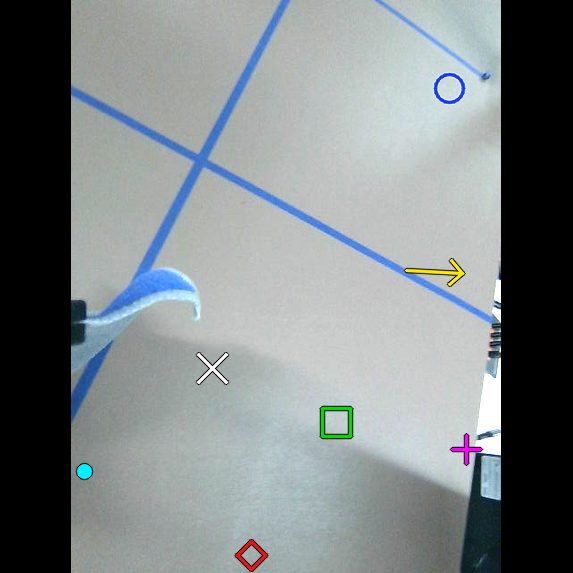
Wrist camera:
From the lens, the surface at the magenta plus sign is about 46.3 centimeters away.
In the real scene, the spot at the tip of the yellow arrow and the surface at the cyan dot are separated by 46.5 centimeters, point to point.
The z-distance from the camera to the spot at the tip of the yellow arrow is 53.2 centimeters.
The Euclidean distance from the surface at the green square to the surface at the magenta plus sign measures 16.7 centimeters.
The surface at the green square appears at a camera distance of 41.1 centimeters.
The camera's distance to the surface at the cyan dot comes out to 31.9 centimeters.
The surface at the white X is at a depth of 37.8 centimeters.
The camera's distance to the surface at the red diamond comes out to 34.9 centimeters.
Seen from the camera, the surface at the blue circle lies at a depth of 62.5 centimeters.
